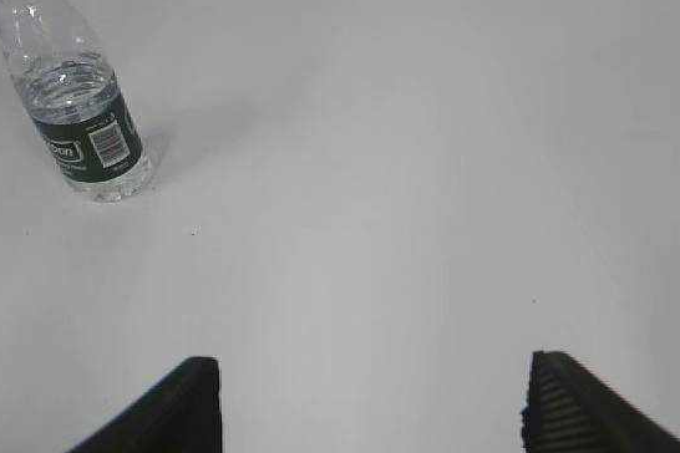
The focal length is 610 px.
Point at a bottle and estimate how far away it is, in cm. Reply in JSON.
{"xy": [86, 115], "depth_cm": 37.9}
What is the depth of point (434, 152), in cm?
48.2
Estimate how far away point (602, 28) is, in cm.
58.4
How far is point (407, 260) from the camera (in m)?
0.421
